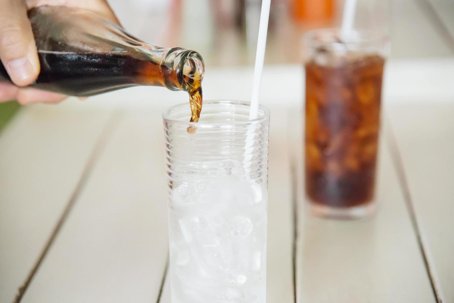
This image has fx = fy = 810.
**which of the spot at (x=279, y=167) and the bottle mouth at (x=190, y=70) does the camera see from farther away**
the spot at (x=279, y=167)

